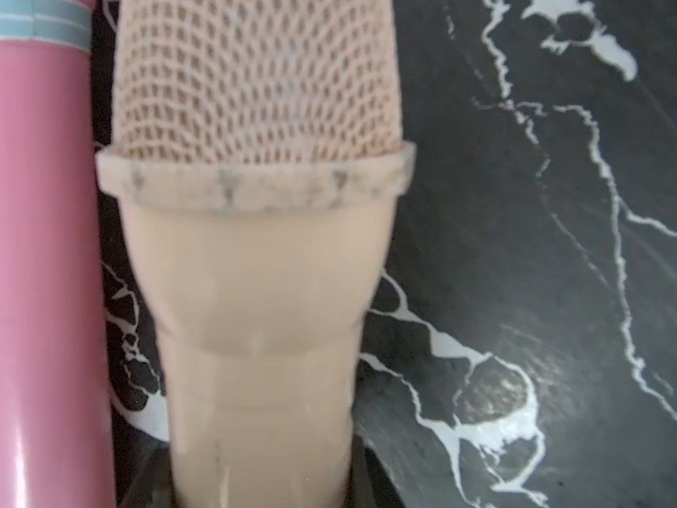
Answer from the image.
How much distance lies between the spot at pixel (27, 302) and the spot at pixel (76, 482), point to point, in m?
0.040 m
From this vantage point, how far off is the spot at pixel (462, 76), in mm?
106 mm
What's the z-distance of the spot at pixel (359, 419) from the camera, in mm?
123 mm
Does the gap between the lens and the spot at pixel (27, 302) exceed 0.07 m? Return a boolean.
true
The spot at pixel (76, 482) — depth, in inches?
4.0 in
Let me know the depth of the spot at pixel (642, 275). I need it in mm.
112 mm
